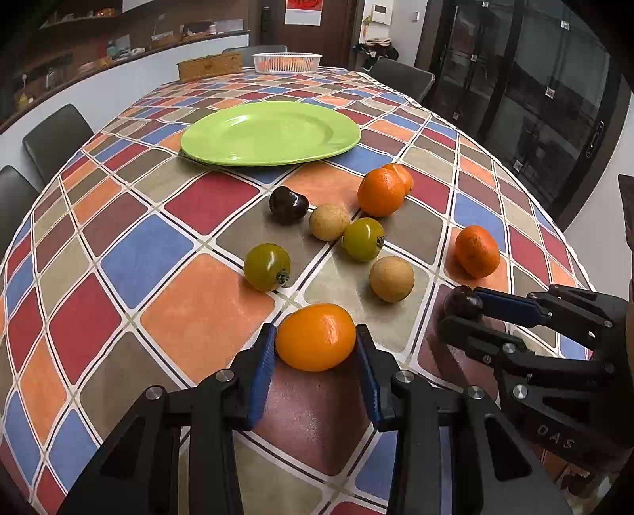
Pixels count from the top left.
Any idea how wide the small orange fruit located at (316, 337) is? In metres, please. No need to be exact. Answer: 0.04 metres
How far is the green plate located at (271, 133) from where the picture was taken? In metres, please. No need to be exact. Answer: 0.27 metres
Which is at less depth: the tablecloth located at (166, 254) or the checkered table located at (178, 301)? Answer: the checkered table
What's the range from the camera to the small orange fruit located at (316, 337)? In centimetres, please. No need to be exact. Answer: 10 centimetres
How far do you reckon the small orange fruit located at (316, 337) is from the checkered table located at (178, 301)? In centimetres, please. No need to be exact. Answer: 9 centimetres
